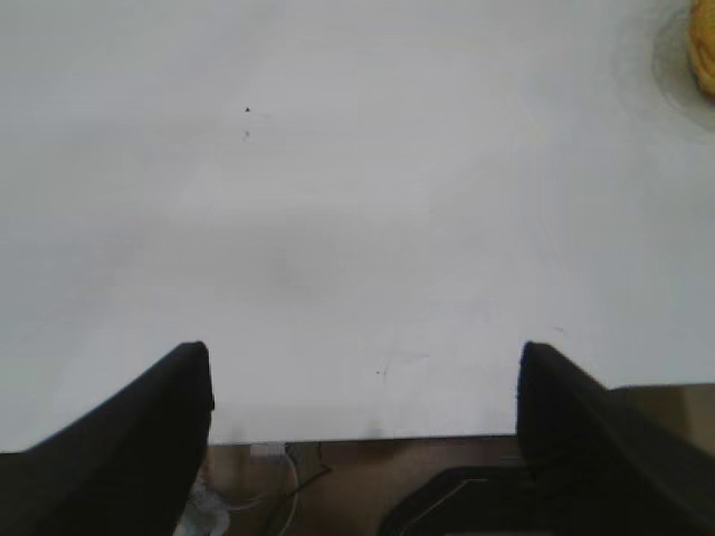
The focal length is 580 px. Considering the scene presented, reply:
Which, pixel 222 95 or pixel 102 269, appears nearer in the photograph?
pixel 102 269

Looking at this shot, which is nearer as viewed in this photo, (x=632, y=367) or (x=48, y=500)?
(x=48, y=500)

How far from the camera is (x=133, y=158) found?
15.20 inches

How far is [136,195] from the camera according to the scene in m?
0.376

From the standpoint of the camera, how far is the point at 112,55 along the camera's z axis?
0.415 metres

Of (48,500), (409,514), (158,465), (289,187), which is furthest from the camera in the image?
(289,187)

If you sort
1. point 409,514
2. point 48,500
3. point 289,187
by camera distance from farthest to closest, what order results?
point 289,187 > point 409,514 > point 48,500

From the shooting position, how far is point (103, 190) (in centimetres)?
37.8

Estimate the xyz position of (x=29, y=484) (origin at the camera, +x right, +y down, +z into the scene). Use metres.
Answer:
(-0.041, 0.028, 0.071)

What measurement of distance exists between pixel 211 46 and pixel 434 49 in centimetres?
16.0

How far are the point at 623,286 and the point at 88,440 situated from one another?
339mm

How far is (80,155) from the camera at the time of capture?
15.22 inches

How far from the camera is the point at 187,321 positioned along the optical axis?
0.347 m

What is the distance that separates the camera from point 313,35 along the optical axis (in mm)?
422

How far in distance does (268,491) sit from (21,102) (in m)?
0.309

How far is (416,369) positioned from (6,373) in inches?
9.33

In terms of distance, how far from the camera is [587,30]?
42.5 centimetres

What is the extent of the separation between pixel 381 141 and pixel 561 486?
31.4cm

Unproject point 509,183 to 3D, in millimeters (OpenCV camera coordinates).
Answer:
(96, -46, 381)

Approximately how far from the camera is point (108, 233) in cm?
36.7

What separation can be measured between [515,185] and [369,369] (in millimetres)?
154

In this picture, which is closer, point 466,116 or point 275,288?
point 275,288

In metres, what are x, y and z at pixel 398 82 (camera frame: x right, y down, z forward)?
(0.024, -0.121, 0.409)
